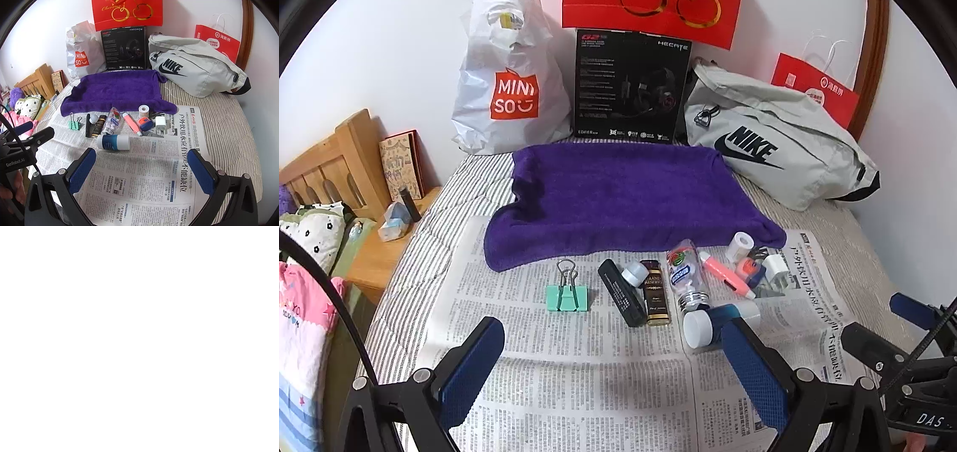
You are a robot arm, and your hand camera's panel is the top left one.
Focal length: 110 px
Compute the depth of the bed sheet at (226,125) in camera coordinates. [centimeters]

27.7 centimeters

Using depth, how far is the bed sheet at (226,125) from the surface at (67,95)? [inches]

26.8 inches

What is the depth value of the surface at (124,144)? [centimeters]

22.5 centimeters

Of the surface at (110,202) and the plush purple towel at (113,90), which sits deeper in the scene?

the plush purple towel at (113,90)

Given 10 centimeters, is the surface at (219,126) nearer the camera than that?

no

